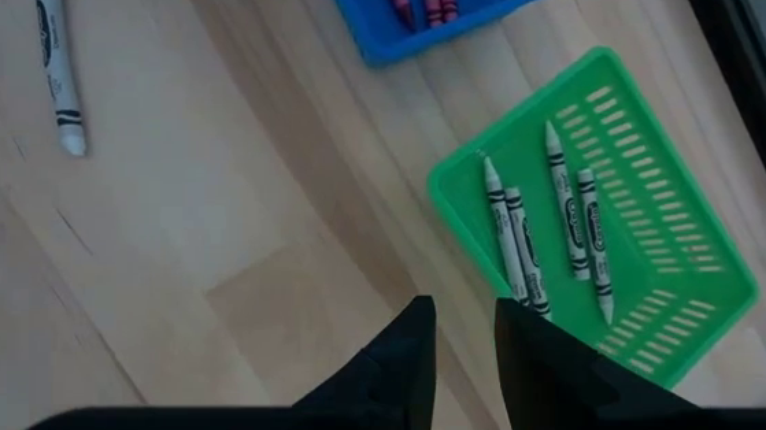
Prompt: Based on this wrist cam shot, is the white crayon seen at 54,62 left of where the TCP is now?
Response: Yes

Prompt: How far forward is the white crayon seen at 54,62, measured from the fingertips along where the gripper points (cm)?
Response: 11.3cm more.

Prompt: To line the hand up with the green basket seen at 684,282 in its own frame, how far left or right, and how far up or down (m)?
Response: The gripper should go 0.136m right and 0.058m down.

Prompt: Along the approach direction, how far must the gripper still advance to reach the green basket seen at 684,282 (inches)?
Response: 5.2in more.

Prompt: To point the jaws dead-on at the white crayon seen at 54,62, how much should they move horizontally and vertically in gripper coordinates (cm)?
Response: It's 17.5cm left and 5.9cm up.

